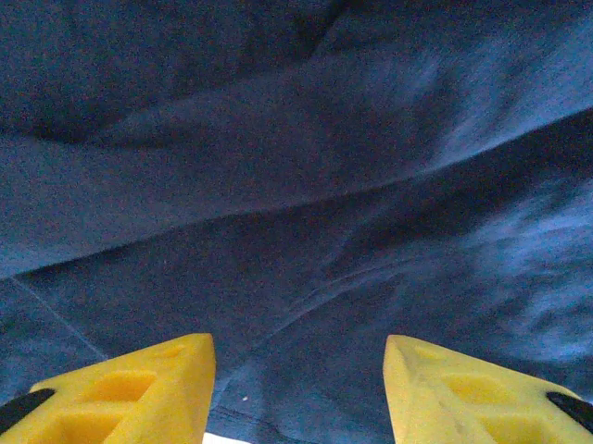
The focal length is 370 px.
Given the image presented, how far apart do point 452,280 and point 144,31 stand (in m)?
0.148

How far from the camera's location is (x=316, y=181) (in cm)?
13.5

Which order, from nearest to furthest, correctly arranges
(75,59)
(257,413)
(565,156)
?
(565,156), (75,59), (257,413)

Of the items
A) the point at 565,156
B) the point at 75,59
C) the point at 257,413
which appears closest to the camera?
the point at 565,156

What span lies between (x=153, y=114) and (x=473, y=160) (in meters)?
0.120

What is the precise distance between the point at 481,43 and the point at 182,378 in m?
0.115

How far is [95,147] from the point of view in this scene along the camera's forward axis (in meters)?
0.152

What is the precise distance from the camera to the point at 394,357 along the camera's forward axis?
0.282 feet

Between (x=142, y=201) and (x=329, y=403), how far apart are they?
13.1cm

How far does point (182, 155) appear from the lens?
0.476 ft

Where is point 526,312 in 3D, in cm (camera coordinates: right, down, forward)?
(8.8, 3.4, 13.7)

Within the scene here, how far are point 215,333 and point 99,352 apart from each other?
0.264 ft

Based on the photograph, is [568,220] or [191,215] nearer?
[568,220]

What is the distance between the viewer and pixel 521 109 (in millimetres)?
105

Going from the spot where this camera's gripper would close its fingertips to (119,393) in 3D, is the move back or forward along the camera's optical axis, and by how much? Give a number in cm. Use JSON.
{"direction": "back", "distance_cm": 2.1}

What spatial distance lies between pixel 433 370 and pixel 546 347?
0.331ft

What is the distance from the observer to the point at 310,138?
12.9cm

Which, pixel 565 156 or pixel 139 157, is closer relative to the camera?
pixel 565 156

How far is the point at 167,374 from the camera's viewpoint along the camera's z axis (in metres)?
0.069

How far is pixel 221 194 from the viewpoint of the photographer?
0.146m

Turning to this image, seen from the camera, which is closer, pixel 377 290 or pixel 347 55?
pixel 347 55

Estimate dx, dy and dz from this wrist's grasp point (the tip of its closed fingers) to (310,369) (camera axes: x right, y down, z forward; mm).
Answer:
(6, 37, 80)

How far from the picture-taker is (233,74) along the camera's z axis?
0.130 meters

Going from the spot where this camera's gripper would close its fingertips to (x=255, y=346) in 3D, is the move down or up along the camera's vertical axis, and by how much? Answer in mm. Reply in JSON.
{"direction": "down", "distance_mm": 27}

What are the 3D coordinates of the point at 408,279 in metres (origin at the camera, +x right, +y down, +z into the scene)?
(0.045, 0.023, 0.144)

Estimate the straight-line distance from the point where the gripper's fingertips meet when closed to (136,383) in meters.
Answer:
0.039

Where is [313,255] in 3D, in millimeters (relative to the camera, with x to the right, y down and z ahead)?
(8, 14, 150)
